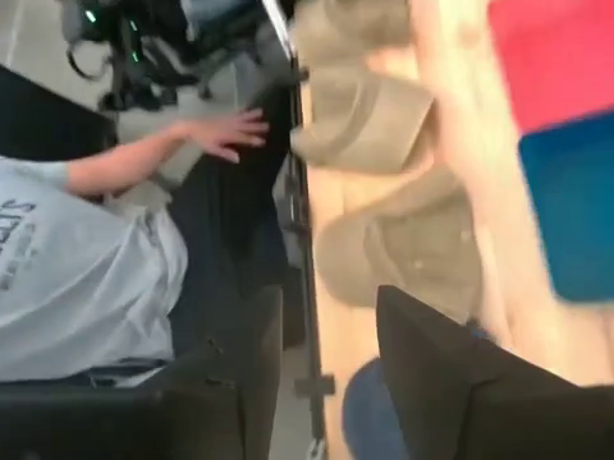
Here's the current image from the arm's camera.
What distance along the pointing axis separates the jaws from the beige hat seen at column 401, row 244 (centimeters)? 39.1 cm
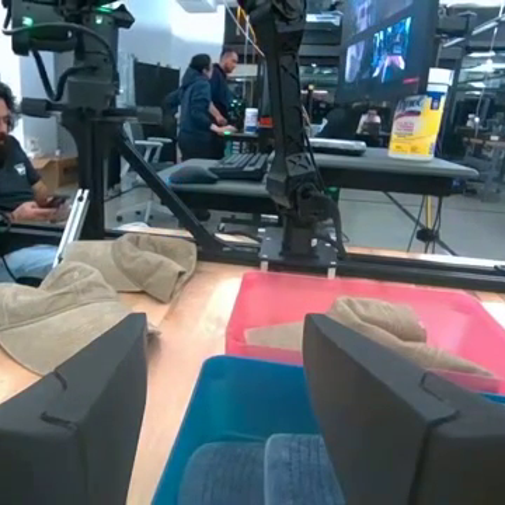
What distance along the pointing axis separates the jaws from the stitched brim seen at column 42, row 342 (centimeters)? 30.6 cm
